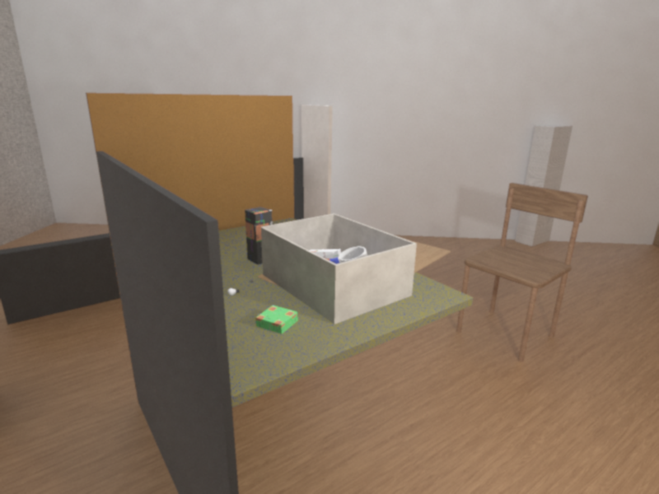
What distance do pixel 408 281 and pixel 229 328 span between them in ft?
1.77

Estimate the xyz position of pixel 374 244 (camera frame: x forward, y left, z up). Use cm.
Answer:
(139.2, -14.8, 0.7)

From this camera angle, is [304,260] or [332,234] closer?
[304,260]

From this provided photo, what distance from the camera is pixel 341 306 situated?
3.709 feet

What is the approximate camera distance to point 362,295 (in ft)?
3.83

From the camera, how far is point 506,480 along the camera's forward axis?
5.087 feet

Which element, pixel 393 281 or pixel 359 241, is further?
pixel 359 241

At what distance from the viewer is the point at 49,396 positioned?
76.29 inches

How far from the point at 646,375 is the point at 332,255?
6.271 ft

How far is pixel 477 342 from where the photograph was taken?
2424 millimetres

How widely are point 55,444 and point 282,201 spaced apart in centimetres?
137.3

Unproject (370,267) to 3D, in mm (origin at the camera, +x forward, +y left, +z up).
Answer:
(1156, -111, -57)

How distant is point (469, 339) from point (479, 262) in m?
0.46

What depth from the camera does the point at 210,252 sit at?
2.395 feet

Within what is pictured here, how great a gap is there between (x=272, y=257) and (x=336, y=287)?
0.33 metres

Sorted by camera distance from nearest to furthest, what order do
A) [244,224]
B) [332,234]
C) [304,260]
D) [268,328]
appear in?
[268,328] → [304,260] → [332,234] → [244,224]

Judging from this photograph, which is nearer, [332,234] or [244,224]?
[332,234]

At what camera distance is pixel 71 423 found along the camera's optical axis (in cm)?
178.2

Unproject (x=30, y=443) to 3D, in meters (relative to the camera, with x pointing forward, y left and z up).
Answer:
(1.679, 1.185, -0.780)

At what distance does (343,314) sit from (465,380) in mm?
1239

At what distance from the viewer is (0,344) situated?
2326 mm

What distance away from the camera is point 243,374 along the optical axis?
3.040ft

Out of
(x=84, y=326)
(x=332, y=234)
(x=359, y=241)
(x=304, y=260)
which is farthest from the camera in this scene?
(x=84, y=326)
